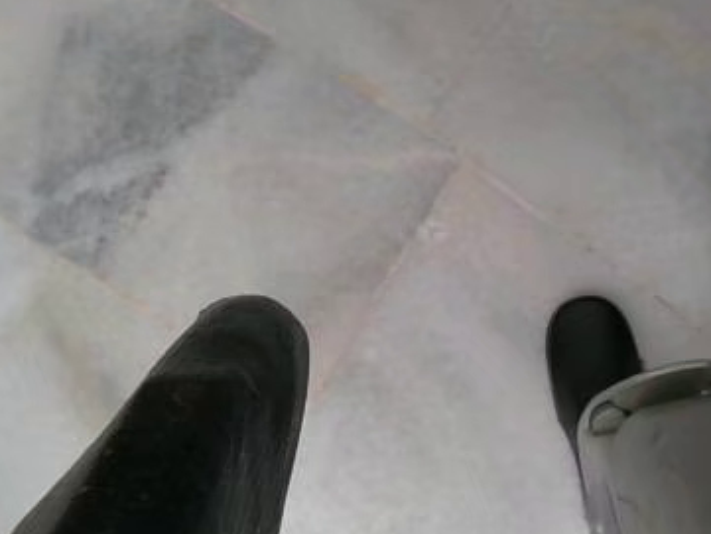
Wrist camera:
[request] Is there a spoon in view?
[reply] no
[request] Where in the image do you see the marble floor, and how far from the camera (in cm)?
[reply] (428, 60), 63.8 cm
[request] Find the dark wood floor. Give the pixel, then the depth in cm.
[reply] I can't tell, because I don't see any dark wood floor.
